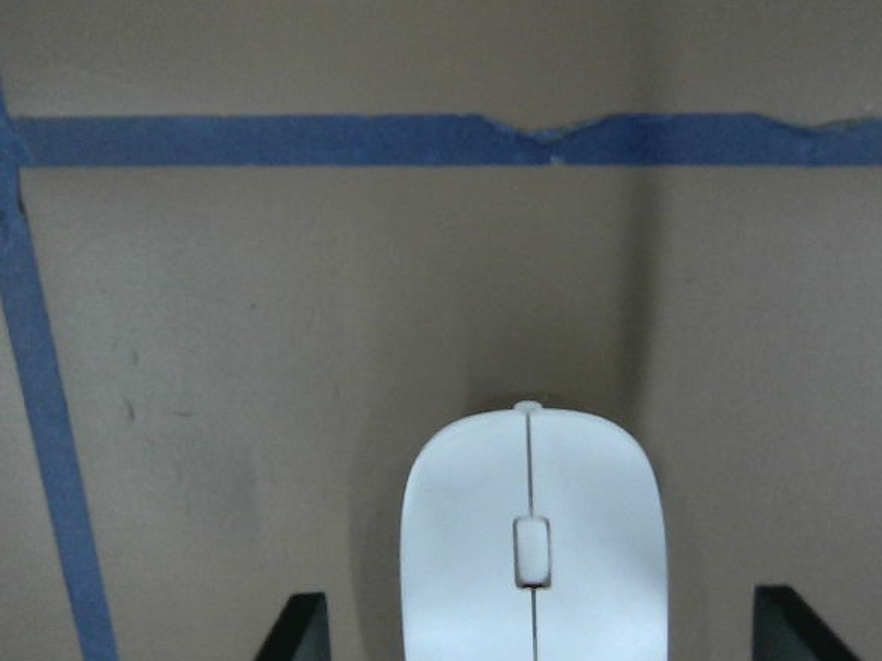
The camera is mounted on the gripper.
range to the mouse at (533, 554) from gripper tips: 0.02 meters
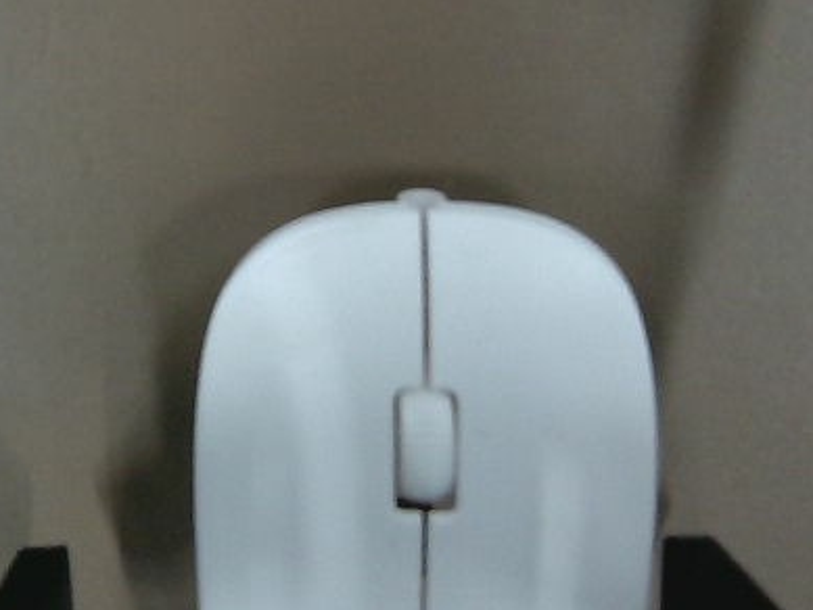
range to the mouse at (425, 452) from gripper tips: 0.05 meters
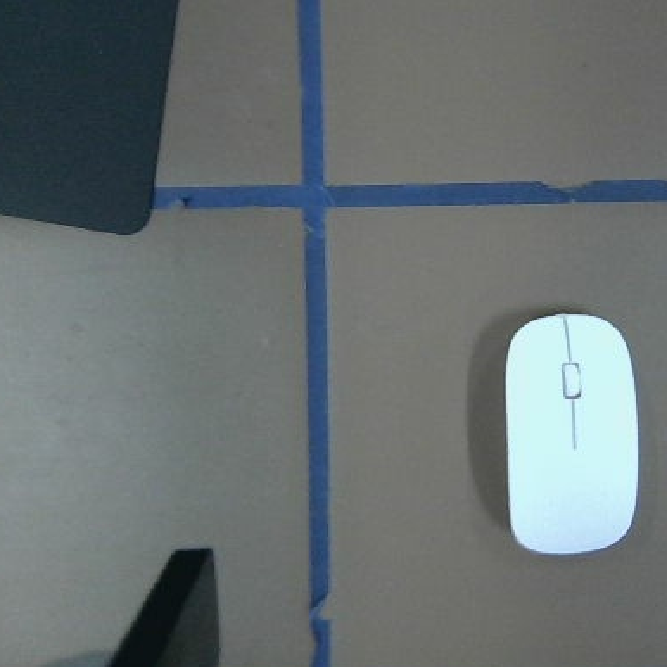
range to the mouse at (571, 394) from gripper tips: 0.20 meters
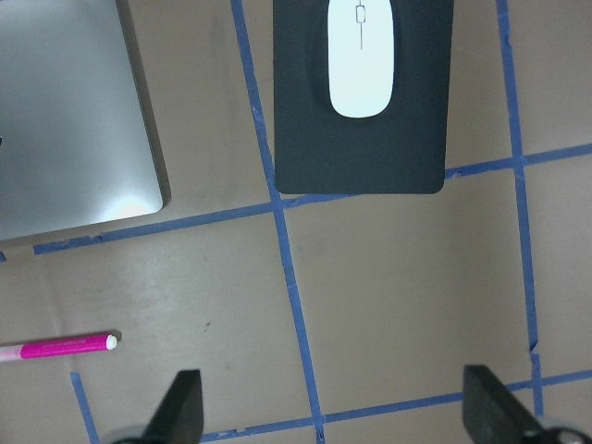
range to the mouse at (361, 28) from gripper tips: 0.32 meters
